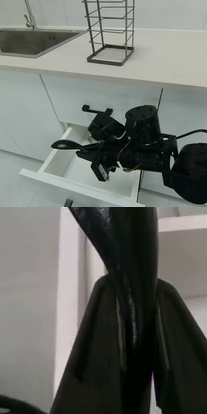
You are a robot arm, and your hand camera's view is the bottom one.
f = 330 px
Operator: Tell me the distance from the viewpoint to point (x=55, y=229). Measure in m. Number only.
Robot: 1.030
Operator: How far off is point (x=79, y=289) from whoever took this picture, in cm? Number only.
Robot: 27.0
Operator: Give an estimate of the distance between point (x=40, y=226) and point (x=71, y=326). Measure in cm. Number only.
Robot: 86.3
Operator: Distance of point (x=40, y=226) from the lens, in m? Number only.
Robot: 1.043
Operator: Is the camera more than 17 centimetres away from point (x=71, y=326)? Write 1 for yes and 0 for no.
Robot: 1
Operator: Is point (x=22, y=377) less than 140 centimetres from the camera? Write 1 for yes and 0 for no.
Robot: 1
